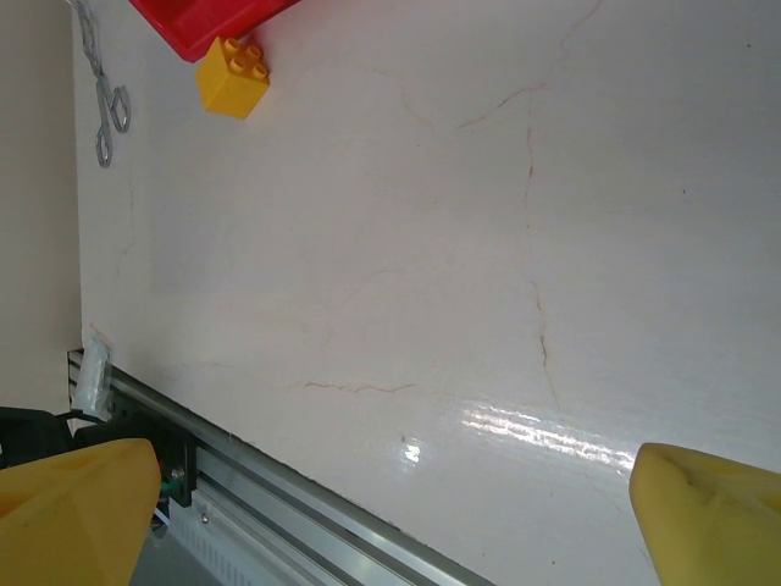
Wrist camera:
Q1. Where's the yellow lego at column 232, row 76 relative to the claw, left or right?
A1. Left.

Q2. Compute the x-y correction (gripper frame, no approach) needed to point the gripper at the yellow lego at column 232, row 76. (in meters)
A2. 0.105 meters to the left / 0.059 meters up.

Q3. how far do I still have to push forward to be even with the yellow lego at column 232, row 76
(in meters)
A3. 0.269 meters.

